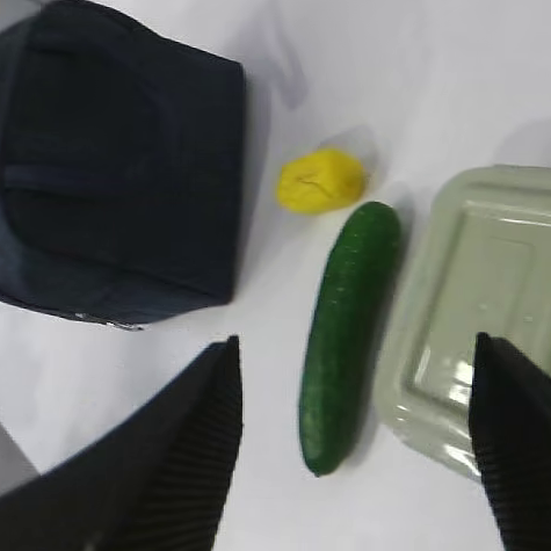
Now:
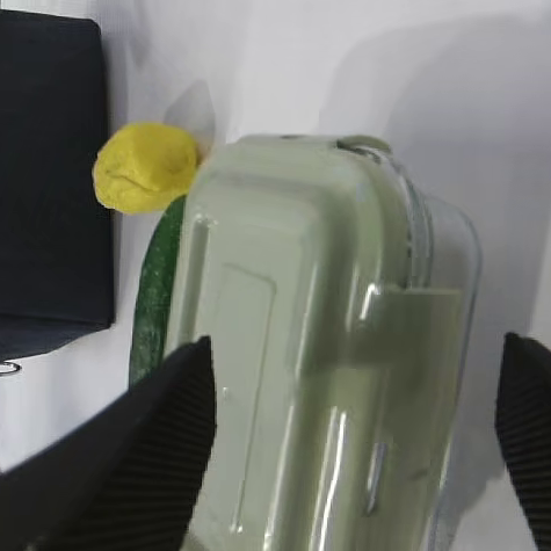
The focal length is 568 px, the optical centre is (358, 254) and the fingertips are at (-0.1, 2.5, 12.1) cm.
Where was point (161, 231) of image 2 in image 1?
[357, 223]
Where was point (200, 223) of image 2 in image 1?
[463, 211]
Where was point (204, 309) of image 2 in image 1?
[461, 262]
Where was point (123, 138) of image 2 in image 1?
[319, 156]
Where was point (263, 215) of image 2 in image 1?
[535, 207]
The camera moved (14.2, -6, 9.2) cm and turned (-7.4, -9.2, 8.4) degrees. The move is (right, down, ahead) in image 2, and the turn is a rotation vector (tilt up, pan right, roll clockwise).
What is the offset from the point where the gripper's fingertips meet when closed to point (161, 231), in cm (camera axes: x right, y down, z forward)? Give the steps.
In image 1: (357, 223)
Lens distortion: small
Corrected for the turn = (357, 223) rotated by (7.4, 9.2, -8.4) degrees = (439, 141)
Disparity in x = 439 − 161 = 278 px
Pixels from centre = 439 − 358 = 81 px
Depth = (focal length × move right − pixels from centre × move ahead) ÷ disparity = (568 × 14.2 − 81 × 9.2) ÷ 278 = (8065.6 − 745.2) ÷ 278 = 7320.4 ÷ 278 = 26.3 cm
Right of the camera = (x − centre x) × depth ÷ focal length = (161 − 358) × 26.3 ÷ 568 = -9.1 cm
Down from the camera = (y − centre y) × depth ÷ focal length = (231 − 254) × 26.3 ÷ 568 = -1.1 cm
Offset = (right, down, depth) − fingertips = (-9.1, -1.1, 26.3) − (-0.1, 2.5, 12.1) = (-9.0, -3.6, 14.2) cm
Between the fingers? no
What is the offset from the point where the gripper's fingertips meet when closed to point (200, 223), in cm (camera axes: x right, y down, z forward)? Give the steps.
In image 1: (463, 211)
Lens distortion: small
Corrected for the turn = (463, 211) rotated by (7.4, 9.2, -8.4) degrees = (550, 110)
Disparity in x = 550 − 200 = 350 px
Pixels from centre = 550 − 358 = 192 px
Depth = (focal length × move right − pixels from centre × move ahead) ÷ disparity = (568 × 14.2 − 192 × 9.2) ÷ 350 = (8065.6 − 1766.4) ÷ 350 = 6299.2 ÷ 350 = 18.0 cm
Right of the camera = (x − centre x) × depth ÷ focal length = (200 − 358) × 18.0 ÷ 568 = -5.0 cm
Down from the camera = (y − centre y) × depth ÷ focal length = (223 − 254) × 18.0 ÷ 568 = -1.0 cm
Offset = (right, down, depth) − fingertips = (-5.0, -1.0, 18.0) − (-0.1, 2.5, 12.1) = (-4.9, -3.5, 5.9) cm
Between the fingers? no
